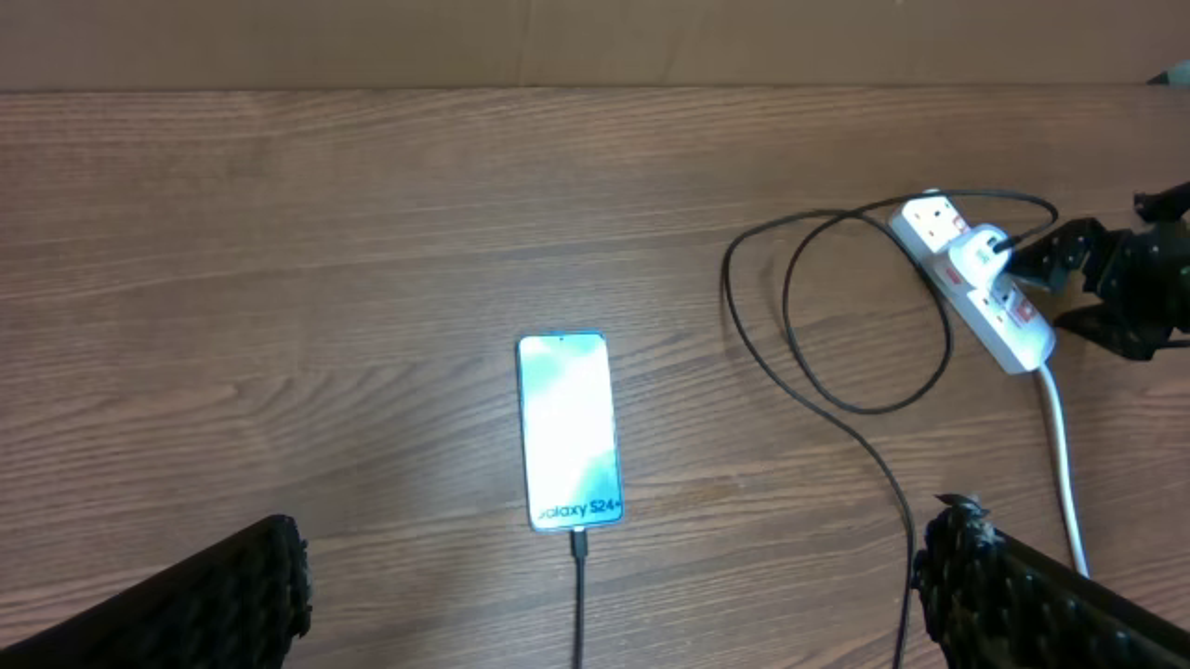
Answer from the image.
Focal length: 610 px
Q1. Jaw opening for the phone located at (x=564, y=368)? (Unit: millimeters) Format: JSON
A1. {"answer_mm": 75}

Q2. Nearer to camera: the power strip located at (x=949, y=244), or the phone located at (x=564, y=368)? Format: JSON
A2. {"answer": "phone"}

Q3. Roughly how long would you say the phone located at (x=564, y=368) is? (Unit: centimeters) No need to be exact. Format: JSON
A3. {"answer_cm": 16}

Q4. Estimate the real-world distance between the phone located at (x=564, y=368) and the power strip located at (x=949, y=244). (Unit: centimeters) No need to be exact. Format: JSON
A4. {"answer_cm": 40}

